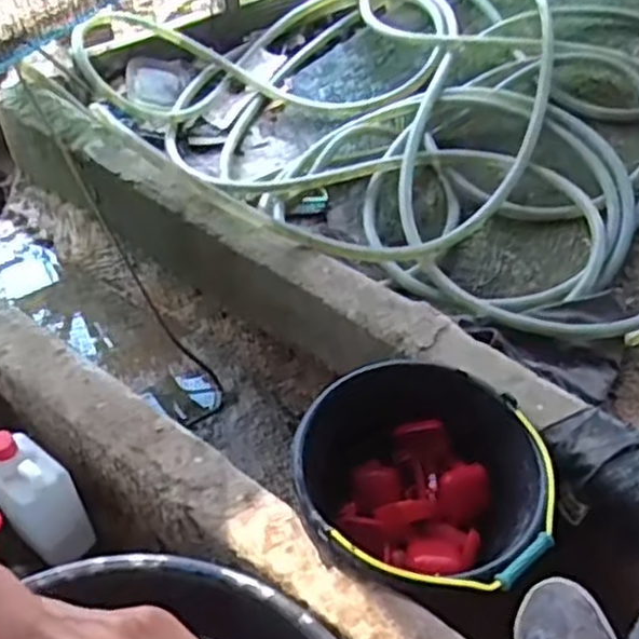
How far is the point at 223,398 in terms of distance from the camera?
1.257m

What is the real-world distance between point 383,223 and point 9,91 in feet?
2.162

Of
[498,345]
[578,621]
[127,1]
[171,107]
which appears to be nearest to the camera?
[578,621]

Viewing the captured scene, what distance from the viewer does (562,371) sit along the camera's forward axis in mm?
1107

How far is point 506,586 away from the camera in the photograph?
79.8 centimetres

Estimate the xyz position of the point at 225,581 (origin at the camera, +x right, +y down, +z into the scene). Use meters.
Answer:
(-0.097, 0.268, 0.823)

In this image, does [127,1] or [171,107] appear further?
[127,1]

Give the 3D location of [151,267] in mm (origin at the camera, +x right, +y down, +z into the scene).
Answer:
(-277, -86, 1346)

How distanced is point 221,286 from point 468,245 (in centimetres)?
40.6

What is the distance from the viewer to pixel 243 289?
1.231m

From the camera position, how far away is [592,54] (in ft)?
4.868

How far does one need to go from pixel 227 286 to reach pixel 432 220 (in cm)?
38.1

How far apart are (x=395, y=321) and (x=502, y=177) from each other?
460mm

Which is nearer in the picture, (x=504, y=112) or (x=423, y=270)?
(x=423, y=270)

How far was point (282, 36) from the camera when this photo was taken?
1780mm

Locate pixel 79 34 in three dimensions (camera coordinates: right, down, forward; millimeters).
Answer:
(-436, -519, 1495)

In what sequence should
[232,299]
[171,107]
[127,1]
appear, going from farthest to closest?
[127,1]
[171,107]
[232,299]

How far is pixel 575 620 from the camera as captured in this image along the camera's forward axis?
0.740m

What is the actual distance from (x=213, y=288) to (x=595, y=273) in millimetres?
588

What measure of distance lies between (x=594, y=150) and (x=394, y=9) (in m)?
0.734

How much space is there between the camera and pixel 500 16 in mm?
1585

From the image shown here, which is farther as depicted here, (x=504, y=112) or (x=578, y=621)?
(x=504, y=112)

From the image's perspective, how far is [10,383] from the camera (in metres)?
1.031
